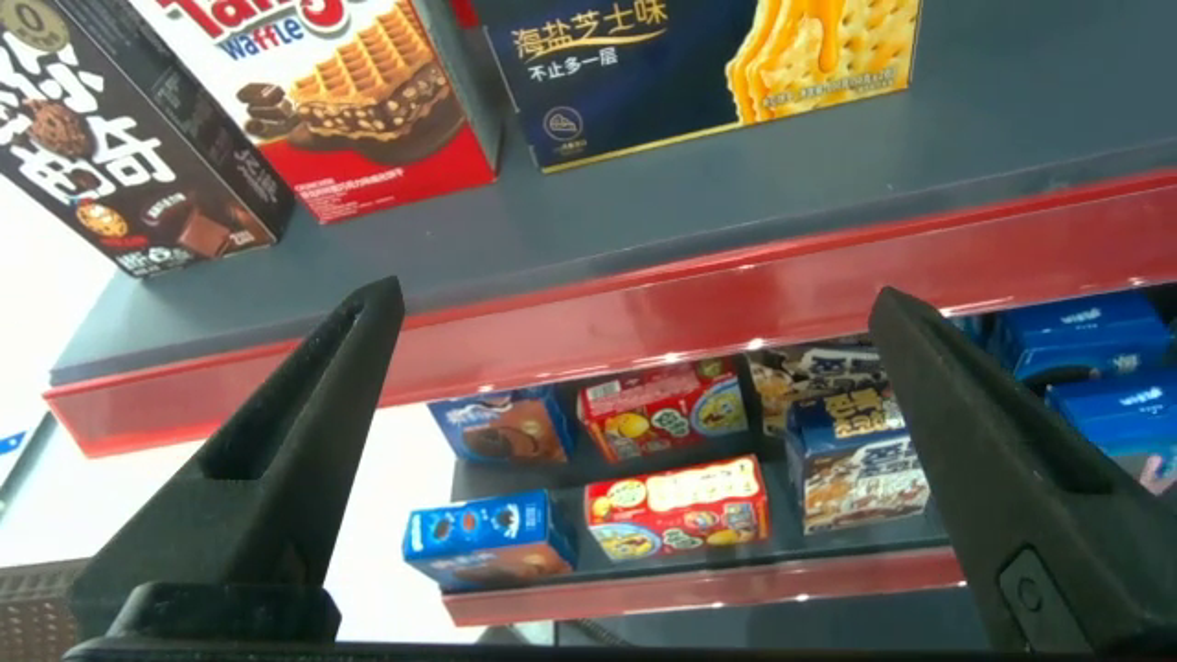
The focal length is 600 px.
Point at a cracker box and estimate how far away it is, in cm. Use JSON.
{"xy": [688, 508], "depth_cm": 48.3}
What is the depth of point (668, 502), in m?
0.49
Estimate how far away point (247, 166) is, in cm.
26.6
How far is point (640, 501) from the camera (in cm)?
49.5
